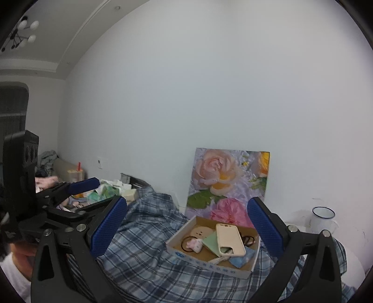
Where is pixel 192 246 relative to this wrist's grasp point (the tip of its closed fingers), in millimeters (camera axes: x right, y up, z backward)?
(18, -218, -216)

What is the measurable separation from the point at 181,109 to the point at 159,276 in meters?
0.647

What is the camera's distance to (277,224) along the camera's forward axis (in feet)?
0.238

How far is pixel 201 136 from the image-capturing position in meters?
0.612

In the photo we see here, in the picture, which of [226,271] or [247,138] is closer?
[226,271]

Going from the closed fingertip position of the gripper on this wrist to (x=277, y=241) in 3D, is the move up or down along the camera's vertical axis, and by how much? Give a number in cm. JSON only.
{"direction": "down", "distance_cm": 1.7}

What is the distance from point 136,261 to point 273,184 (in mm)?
541

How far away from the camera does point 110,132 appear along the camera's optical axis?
0.934 metres

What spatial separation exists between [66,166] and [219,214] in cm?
196.0

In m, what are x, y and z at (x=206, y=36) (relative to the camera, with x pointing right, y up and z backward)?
(0.108, 0.631, -0.559)

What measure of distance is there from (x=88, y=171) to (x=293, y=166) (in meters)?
1.554

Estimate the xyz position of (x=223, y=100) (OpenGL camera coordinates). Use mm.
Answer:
(159, 236, -558)

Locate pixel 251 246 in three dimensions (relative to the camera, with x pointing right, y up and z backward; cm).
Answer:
(19.9, -27.2, -33.5)

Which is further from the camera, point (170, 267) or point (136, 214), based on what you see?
point (136, 214)

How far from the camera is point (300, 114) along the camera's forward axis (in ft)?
1.343

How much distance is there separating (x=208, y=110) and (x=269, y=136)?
0.280 metres

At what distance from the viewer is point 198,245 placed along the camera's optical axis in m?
0.345

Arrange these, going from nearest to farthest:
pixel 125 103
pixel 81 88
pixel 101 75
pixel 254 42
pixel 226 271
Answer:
1. pixel 226 271
2. pixel 254 42
3. pixel 125 103
4. pixel 101 75
5. pixel 81 88

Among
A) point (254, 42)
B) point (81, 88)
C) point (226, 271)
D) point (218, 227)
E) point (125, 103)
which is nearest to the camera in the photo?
point (226, 271)

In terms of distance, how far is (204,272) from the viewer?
10.48 inches

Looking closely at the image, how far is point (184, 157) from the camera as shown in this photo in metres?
0.657

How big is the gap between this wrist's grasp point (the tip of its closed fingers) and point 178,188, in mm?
570

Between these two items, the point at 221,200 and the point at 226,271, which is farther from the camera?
the point at 221,200

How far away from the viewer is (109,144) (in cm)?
94.2

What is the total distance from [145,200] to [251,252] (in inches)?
16.78

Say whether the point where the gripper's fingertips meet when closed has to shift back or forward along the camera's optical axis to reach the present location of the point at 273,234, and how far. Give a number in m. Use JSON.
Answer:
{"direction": "back", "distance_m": 0.060}

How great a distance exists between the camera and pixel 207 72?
580 mm
